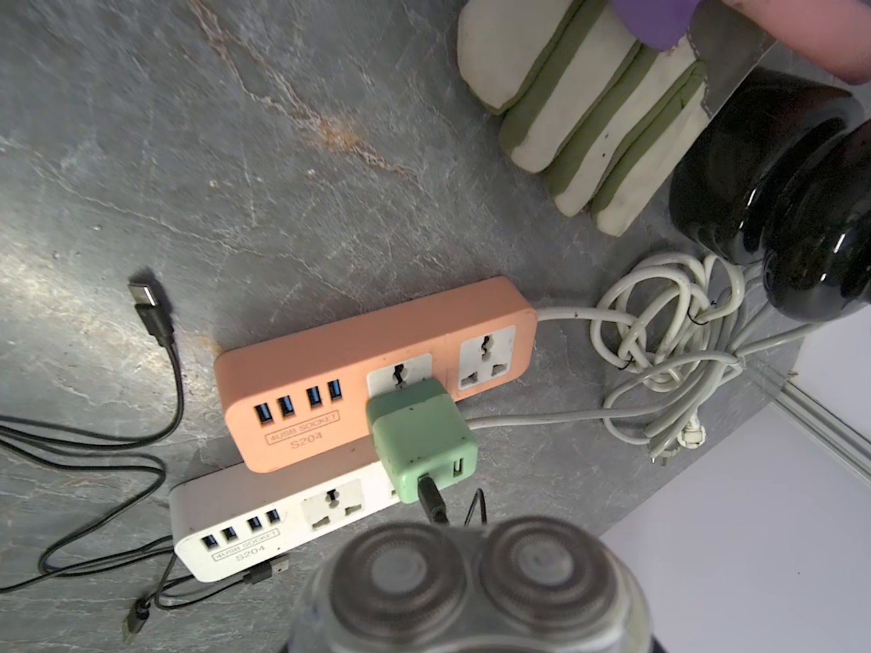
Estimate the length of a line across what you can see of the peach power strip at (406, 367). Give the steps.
Physical span: about 15.5 cm
Edge pixels: (225, 418), (534, 332)
Span in pixels = sqrt((534 - 225)^2 + (418 - 332)^2) = 321 px
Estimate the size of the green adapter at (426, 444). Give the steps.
Physical span: about 4.9 cm
Edge pixels: (400, 389), (446, 487)
Span in pixels = sqrt((446 - 400)^2 + (487 - 389)^2) = 108 px
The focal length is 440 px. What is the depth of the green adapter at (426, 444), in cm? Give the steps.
Depth = focal length * physical span / span in pixels = 440 * 4.9 / 108 = 20.0 cm
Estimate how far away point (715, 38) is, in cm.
20.4
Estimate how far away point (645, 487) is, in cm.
65.1
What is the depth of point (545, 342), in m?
0.30
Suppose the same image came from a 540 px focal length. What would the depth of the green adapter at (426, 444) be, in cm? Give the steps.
Depth = focal length * physical span / span in pixels = 540 * 4.9 / 108 = 24.5 cm
